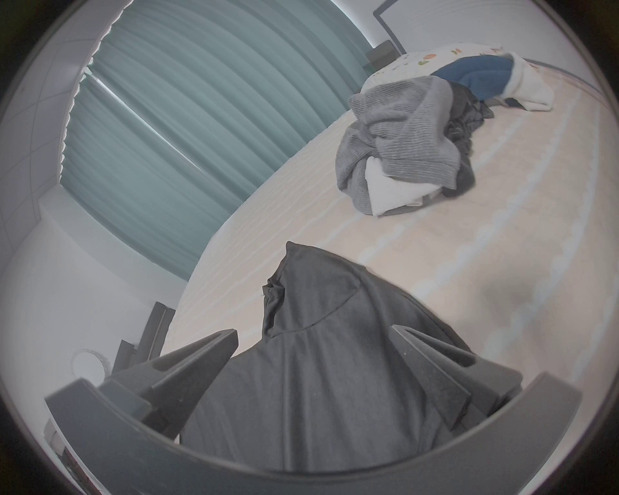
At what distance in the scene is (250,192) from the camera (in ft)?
4.783

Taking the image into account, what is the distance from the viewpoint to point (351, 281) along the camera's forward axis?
0.187m

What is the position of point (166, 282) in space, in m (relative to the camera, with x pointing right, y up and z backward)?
(-1.976, -0.490, -1.850)

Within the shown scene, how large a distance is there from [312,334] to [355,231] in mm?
153

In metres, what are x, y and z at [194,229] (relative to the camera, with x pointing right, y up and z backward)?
(-1.273, 0.198, -1.634)

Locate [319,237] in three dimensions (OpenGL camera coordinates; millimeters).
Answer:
(19, 16, -289)

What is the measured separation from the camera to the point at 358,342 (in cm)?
14.6

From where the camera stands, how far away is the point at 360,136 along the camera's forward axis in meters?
0.233

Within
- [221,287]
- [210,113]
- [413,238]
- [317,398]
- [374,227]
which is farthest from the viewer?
[210,113]

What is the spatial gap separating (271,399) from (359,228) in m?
0.263

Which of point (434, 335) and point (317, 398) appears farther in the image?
point (317, 398)

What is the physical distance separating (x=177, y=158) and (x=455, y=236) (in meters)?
1.818

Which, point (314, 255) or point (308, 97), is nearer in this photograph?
point (314, 255)

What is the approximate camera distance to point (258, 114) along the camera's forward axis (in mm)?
1038

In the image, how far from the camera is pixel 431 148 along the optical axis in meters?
0.127

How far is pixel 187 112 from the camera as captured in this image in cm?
90.3

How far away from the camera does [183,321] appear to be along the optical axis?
60.5cm

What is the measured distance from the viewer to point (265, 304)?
0.256m

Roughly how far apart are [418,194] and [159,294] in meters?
2.681

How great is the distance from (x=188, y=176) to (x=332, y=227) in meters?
1.635

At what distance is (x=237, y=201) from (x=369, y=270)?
158.0cm

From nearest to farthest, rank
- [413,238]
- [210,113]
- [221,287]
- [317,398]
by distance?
[317,398] < [413,238] < [221,287] < [210,113]
